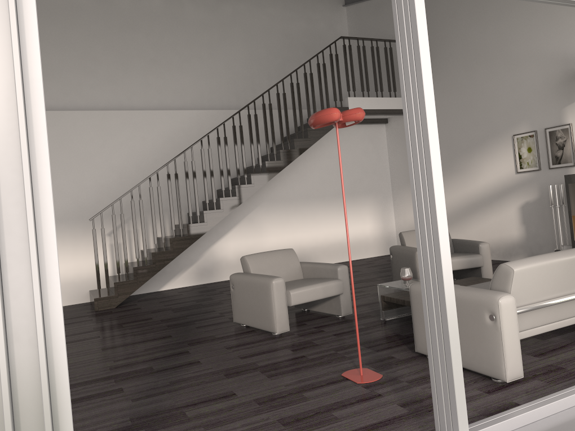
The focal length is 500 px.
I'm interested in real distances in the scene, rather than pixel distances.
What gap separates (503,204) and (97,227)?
638 cm

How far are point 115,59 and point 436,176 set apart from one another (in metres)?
8.27

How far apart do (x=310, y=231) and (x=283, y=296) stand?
16.1ft

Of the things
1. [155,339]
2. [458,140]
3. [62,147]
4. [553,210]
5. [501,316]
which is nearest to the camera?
[501,316]

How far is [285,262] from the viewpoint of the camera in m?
5.44

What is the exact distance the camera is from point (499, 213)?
25.9 ft

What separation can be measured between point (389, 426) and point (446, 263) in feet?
3.30

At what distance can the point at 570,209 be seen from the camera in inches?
242

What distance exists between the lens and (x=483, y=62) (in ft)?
25.7

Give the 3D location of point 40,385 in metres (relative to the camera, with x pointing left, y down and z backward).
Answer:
(0.73, 0.50, -1.50)

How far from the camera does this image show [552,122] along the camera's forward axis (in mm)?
6910

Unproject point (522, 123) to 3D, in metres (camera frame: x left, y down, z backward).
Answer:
(-3.48, -1.36, -7.33)

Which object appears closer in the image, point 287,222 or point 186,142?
point 186,142

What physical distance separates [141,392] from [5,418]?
2205mm

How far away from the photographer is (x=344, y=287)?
507cm

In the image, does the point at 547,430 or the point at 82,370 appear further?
the point at 82,370

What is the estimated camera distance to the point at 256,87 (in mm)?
10177

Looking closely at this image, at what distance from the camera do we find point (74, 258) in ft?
25.4

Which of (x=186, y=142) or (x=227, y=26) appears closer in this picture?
(x=186, y=142)

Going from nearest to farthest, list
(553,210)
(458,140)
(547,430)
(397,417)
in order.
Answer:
(547,430), (397,417), (553,210), (458,140)

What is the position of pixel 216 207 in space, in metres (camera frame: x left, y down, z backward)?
(1.12, -0.13, -7.90)

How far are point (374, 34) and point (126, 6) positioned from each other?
495cm

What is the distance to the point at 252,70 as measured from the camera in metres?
10.2
